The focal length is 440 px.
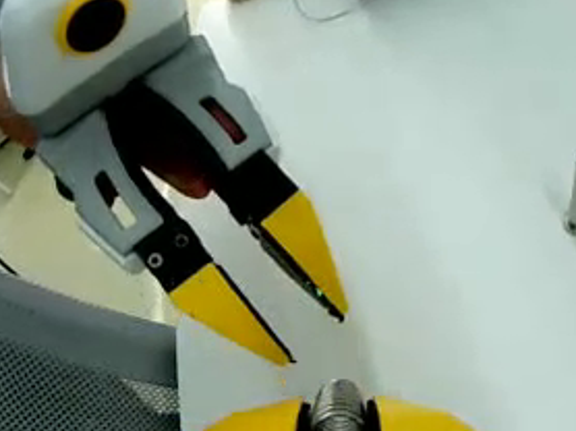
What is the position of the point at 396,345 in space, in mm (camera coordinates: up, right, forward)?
(-69, 56, 219)

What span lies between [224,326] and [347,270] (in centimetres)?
12.4

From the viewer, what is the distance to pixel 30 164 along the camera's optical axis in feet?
9.024

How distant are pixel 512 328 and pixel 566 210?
0.078 metres

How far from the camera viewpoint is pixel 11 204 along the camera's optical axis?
2551 millimetres

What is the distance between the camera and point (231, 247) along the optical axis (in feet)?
1.017

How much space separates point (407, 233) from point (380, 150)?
0.073 metres

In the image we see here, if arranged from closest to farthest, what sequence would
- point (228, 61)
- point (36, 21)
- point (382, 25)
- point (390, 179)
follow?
point (36, 21), point (390, 179), point (382, 25), point (228, 61)

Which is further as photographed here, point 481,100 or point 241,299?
point 481,100

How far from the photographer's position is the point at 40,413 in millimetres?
222

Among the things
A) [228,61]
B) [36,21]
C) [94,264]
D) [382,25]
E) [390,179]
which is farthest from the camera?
[94,264]

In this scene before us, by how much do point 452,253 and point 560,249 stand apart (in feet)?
0.204

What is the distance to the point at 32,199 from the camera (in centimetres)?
241.0

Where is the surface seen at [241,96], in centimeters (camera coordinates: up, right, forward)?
(4.8, -1.9, 17.1)

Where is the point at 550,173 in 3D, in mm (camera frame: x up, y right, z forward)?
(25, 158, 229)

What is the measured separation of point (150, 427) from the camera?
274mm

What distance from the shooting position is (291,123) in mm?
359

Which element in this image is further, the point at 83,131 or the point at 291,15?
the point at 291,15

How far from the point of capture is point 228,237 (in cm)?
31.7

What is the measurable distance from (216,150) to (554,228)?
0.184 meters

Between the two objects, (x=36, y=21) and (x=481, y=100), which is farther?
(x=481, y=100)

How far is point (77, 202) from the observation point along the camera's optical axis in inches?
6.04
